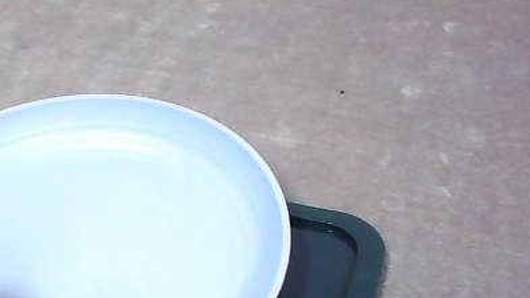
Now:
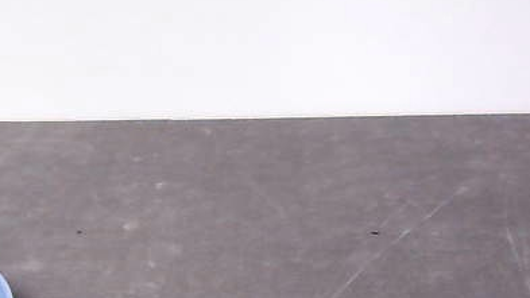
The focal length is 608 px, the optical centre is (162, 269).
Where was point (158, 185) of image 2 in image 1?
[447, 27]
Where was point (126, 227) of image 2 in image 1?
[405, 91]
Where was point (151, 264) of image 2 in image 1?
[444, 159]
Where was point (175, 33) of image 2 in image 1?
out of view
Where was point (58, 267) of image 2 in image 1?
[318, 145]
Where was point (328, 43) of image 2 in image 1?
out of view
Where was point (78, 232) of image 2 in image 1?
[341, 92]
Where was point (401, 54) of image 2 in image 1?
out of view
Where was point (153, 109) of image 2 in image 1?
out of view
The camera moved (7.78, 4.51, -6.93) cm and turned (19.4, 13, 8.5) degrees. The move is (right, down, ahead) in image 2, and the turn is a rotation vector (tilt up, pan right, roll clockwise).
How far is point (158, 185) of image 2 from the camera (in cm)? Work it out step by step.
Match in image 1: (447, 27)
Lens distortion: small
With the camera's turn undone = (447, 27) rotated by (-19.4, -13, -8.5) degrees = (259, 229)
Parallax in x = 259 - 158 = 101 px
Pixels from centre = 259 - 162 = 97 px
Depth = (focal length * move right - pixels from centre * move ahead) / parallax = (608 * 7.78 - 97 * (-6.93)) / 101 = (4730.24 - (-672.21)) / 101 = 5402.45 / 101 = 53.5 cm
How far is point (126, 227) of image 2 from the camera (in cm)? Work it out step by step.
Match in image 1: (405, 91)
Lens distortion: small
With the camera's turn undone = (405, 91) rotated by (-19.4, -13, -8.5) degrees = (237, 285)
Parallax in x = 237 - 126 = 111 px
Pixels from centre = 237 - 162 = 75 px
Depth = (focal length * move right - pixels from centre * move ahead) / parallax = (608 * 7.78 - 75 * (-6.93)) / 111 = (4730.24 - (-519.75)) / 111 = 5249.99 / 111 = 47.3 cm
